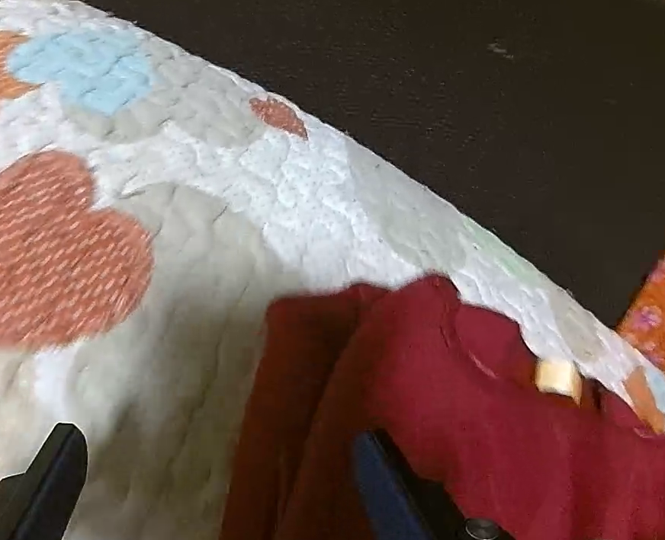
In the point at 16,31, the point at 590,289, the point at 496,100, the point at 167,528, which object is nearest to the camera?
the point at 167,528

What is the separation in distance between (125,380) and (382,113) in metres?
0.243

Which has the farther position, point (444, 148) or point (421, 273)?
point (444, 148)

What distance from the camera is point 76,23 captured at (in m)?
0.243

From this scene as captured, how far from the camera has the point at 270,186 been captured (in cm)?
23.7

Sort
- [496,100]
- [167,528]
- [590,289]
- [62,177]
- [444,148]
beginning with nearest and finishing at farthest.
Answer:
[167,528] → [62,177] → [496,100] → [444,148] → [590,289]

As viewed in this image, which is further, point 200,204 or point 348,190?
point 348,190

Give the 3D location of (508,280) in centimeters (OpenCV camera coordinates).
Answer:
(12.1, 0.5, 30.6)

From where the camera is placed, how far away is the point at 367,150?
32.1 centimetres

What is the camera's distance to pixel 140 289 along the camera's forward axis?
17.7 centimetres

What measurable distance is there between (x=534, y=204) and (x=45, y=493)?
0.350 meters

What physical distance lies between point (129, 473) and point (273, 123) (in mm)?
207

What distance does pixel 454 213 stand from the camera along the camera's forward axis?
32.4 centimetres

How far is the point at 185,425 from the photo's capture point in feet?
0.537

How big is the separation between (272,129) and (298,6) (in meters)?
0.094

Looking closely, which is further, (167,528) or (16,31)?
(16,31)

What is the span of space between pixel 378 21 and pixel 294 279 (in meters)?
0.183

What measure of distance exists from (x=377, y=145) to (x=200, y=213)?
16.6cm

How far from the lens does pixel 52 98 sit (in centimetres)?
19.7

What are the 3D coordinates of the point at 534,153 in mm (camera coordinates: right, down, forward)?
(147, -84, 310)

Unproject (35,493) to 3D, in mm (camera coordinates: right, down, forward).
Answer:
(-55, 43, 69)

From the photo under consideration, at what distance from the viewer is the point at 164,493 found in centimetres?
14.8

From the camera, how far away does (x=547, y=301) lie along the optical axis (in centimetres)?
32.3
